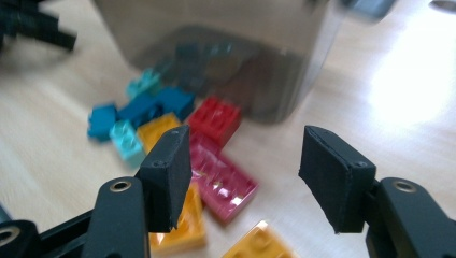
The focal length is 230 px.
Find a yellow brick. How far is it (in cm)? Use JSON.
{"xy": [151, 131], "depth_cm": 18.8}
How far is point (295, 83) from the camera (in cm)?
16.5
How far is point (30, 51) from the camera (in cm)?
29.7
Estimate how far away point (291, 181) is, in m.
0.168
